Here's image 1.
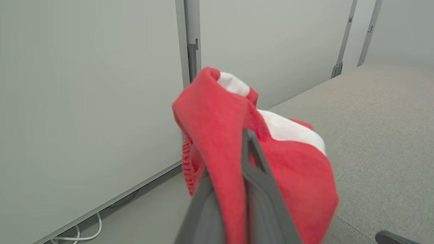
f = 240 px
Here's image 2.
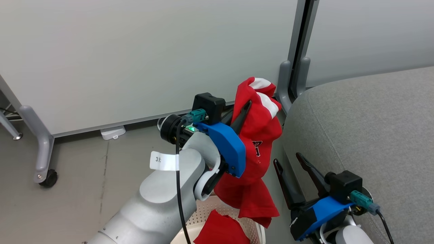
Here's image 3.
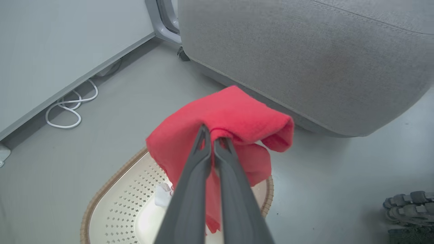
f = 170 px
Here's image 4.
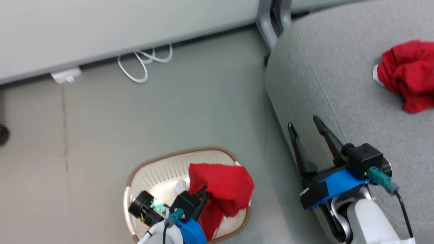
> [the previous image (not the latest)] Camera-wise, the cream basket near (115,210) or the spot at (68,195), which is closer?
the cream basket near (115,210)
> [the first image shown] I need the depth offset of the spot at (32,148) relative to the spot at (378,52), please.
-67.3 centimeters
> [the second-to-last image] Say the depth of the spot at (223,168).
7.3 centimeters
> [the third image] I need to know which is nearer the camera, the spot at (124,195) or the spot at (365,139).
the spot at (124,195)
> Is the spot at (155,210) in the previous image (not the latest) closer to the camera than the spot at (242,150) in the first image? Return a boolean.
false
